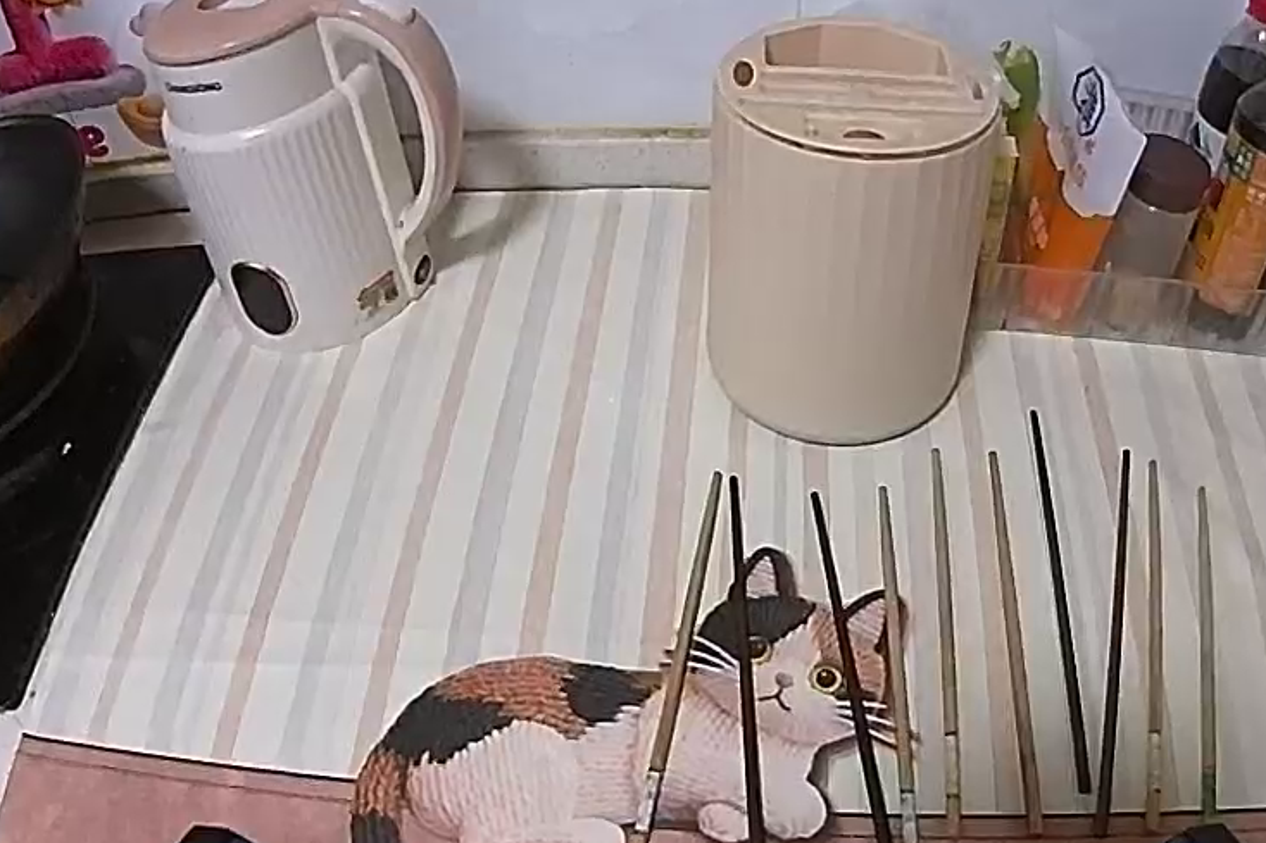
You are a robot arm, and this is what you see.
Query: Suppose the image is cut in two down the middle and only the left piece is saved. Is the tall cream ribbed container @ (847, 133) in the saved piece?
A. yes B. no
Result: B.
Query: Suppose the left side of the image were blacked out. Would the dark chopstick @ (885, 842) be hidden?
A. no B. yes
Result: A.
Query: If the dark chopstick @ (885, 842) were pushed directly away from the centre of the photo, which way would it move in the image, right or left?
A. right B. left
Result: A.
